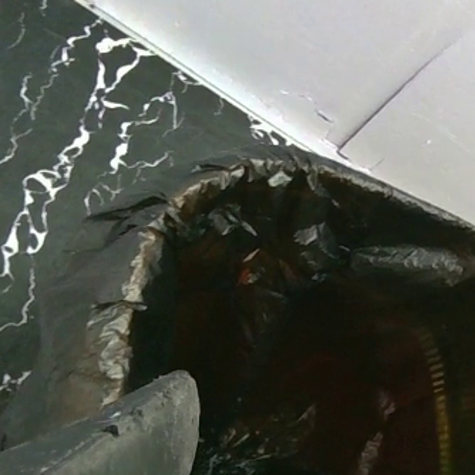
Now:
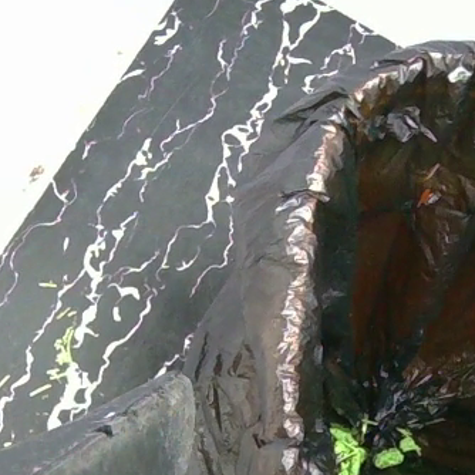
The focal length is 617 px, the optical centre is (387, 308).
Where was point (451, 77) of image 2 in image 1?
[271, 182]
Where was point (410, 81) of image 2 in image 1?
[231, 186]
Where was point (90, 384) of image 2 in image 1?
out of view
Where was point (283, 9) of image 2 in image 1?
[99, 48]
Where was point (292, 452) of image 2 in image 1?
out of view
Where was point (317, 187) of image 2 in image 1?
[134, 296]
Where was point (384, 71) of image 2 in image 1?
[206, 177]
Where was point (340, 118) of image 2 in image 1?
[159, 224]
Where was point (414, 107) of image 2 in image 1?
[235, 204]
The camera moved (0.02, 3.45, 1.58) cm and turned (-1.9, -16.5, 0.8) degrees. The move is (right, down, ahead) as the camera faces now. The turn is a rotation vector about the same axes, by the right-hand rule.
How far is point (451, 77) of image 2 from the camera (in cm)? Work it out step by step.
In image 1: (271, 182)
Lens distortion: small
Corrected for the turn = (271, 182) rotated by (1.9, 16.5, -0.8) degrees = (448, 163)
Shift in y = 163 - 77 = 86 px
Pixels from centre = 163 - 308 = -145 px
Depth = (focal length * move down - pixels from centre * move ahead) / shift = (617 * 3.45 - (-145) * 1.58) / 86 = (2128.65 - (-229.1)) / 86 = 2357.75 / 86 = 27.4 cm
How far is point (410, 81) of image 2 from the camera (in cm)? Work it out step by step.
In image 1: (231, 186)
Lens distortion: small
Corrected for the turn = (231, 186) rotated by (1.9, 16.5, -0.8) degrees = (410, 169)
Shift in y = 169 - 81 = 88 px
Pixels from centre = 169 - 308 = -139 px
Depth = (focal length * move down - pixels from centre * move ahead) / shift = (617 * 3.45 - (-139) * 1.58) / 88 = (2128.65 - (-219.62)) / 88 = 2348.27 / 88 = 26.7 cm
